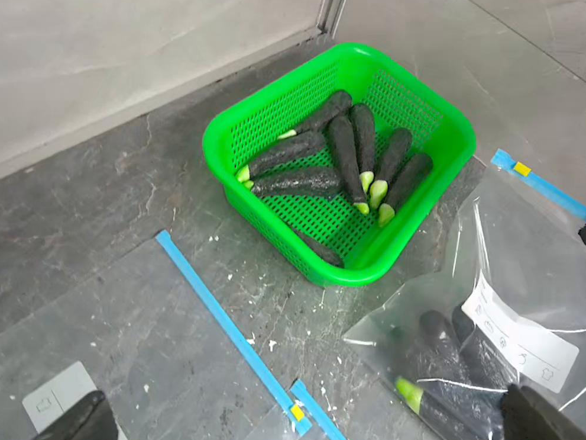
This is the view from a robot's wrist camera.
**Estimate depth: the spot at (x=385, y=433). Reply in plain English.**
In camera coordinates, the spot at (x=385, y=433) has a depth of 44 centimetres.

**I'm checking: the spot at (x=138, y=237) further than 100 centimetres from the camera? Yes or no?**
no

**what depth is the spot at (x=423, y=401) at
Reply in plain English.**
Along the camera's viewing axis, the spot at (x=423, y=401) is 45 centimetres out.

**In terms of distance to the camera, which is greater: the spot at (x=246, y=202) or the spot at (x=136, y=16)? Reply in plain English.**
From the camera's viewpoint, the farther of the spot at (x=246, y=202) and the spot at (x=136, y=16) is the spot at (x=136, y=16).

**Say the depth of the spot at (x=103, y=404). Reply in plain English.**
The spot at (x=103, y=404) sits 10 centimetres from the camera.

